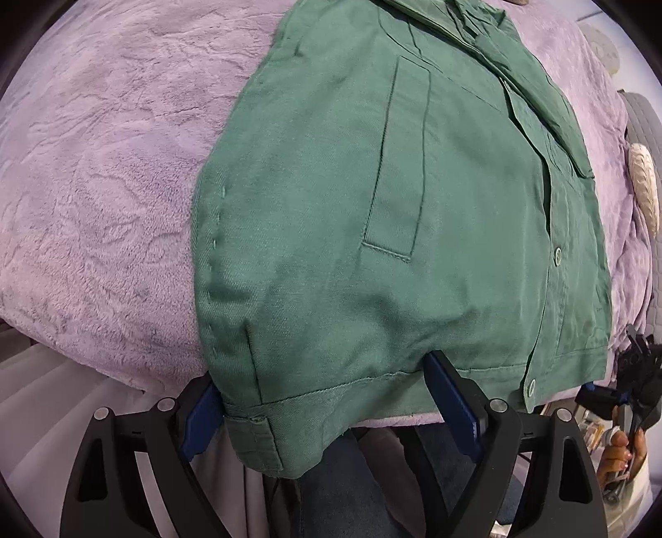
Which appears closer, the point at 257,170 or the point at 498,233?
the point at 257,170

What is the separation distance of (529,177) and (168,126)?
25.9 centimetres

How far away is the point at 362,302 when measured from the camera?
101 mm

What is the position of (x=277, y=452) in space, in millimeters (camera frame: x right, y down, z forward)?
(-22, 67, 83)

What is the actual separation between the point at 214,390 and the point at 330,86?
142 millimetres

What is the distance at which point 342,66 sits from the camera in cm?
9.9

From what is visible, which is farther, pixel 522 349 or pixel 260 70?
pixel 522 349

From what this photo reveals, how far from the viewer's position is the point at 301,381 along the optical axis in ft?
0.295

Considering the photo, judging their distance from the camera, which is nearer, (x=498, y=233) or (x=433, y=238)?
(x=433, y=238)

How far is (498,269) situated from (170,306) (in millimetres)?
177

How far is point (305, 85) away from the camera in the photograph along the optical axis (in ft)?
0.305

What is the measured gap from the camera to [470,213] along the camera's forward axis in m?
0.127

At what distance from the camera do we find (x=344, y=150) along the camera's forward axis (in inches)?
3.93

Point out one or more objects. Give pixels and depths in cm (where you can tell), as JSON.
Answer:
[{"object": "fuzzy lilac blanket", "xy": [103, 186]}, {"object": "green button-up jacket", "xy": [392, 215], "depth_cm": 10.6}]

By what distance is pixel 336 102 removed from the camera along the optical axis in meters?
0.099

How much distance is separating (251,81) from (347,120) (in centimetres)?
5.2

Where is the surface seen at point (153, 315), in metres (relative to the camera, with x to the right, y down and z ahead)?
(-0.077, 0.015, 0.090)

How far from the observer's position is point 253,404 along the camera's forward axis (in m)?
0.081
